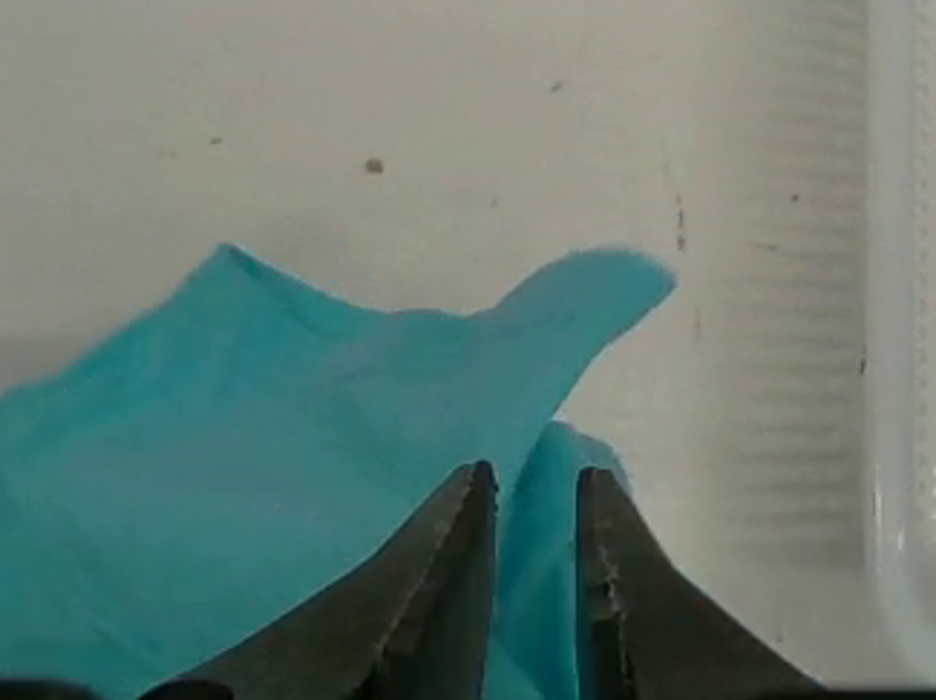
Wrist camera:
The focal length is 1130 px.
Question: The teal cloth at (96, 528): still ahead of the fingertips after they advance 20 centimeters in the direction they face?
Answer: nope

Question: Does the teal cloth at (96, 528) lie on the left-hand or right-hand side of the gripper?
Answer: Looks like left.

